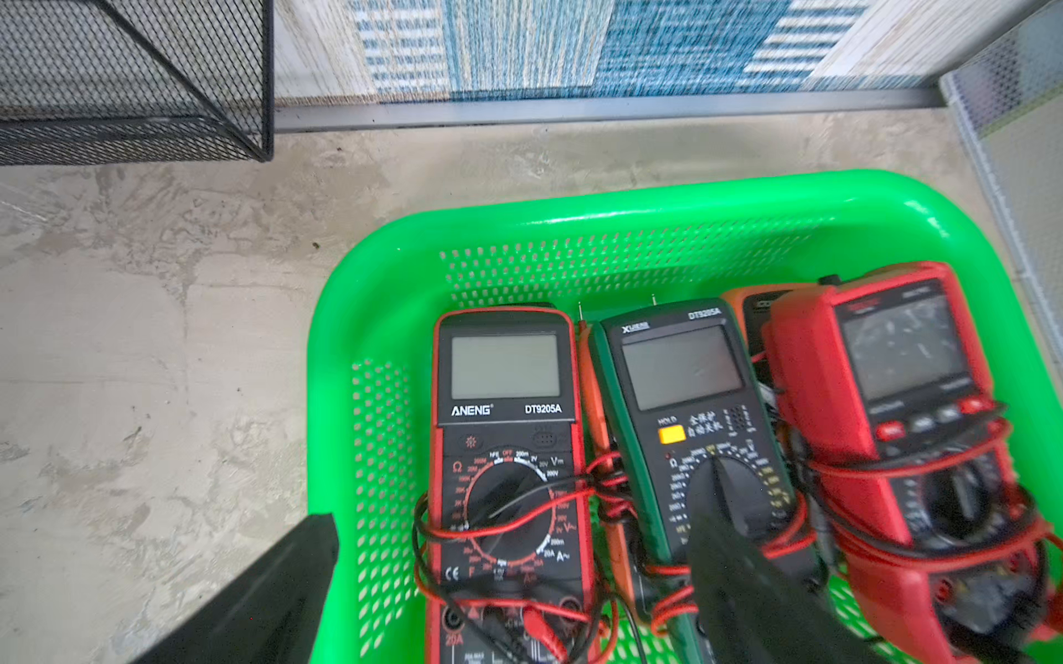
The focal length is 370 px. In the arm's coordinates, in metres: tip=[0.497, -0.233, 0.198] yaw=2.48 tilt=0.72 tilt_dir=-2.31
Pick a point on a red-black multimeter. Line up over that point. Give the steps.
Red-black multimeter: pixel (505, 430)
Spot straight below the gripper: (500, 476)
Gap right in the image ≈ 0.003 m
Gap up in the image ≈ 0.021 m
Image right, in the arm's axes = (cos(yaw), sin(yaw)) = (cos(2.48), sin(2.48)) = (-0.789, 0.614)
Image up, in the arm's axes = (-sin(yaw), cos(yaw)) = (-0.614, -0.789)
Move = gap right * image right + gap up * image up = 0.003 * (-0.789, 0.614) + 0.021 * (-0.614, -0.789) = (-0.015, -0.015) m
New position = tip + move = (0.497, -0.233) + (-0.015, -0.015) = (0.482, -0.248) m
Length of the move = sqrt((-0.015)^2 + (-0.015)^2) = 0.021 m
Lined up to begin with (within 0.02 m)? 0.021 >= 0.02, so no
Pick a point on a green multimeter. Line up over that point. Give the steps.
Green multimeter: pixel (685, 402)
Spot straight below the gripper: (500, 476)
Gap right in the image ≈ 0.096 m
Gap up in the image ≈ 0.034 m
Image right, in the arm's axes = (cos(yaw), sin(yaw)) = (cos(2.48), sin(2.48)) = (-0.789, 0.614)
Image up, in the arm's axes = (-sin(yaw), cos(yaw)) = (-0.614, -0.789)
Move = gap right * image right + gap up * image up = 0.096 * (-0.789, 0.614) + 0.034 * (-0.614, -0.789) = (-0.097, 0.032) m
New position = tip + move = (0.497, -0.233) + (-0.097, 0.032) = (0.400, -0.201) m
Length of the move = sqrt((-0.097)^2 + 0.032^2) = 0.102 m
Lined up to begin with (within 0.02 m)? 0.102 >= 0.02, so no
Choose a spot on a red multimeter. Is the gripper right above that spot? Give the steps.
Red multimeter: pixel (898, 374)
Spot straight below the gripper: (500, 476)
Gap right in the image ≈ 0.179 m
Gap up in the image ≈ 0.045 m
Image right, in the arm's axes = (cos(yaw), sin(yaw)) = (cos(2.48), sin(2.48)) = (-0.789, 0.614)
Image up, in the arm's axes = (-sin(yaw), cos(yaw)) = (-0.614, -0.789)
Move = gap right * image right + gap up * image up = 0.179 * (-0.789, 0.614) + 0.045 * (-0.614, -0.789) = (-0.169, 0.074) m
New position = tip + move = (0.497, -0.233) + (-0.169, 0.074) = (0.328, -0.159) m
Length of the move = sqrt((-0.169)^2 + 0.074^2) = 0.184 m
Lined up (within 0.02 m)? 0.184 >= 0.02, so no
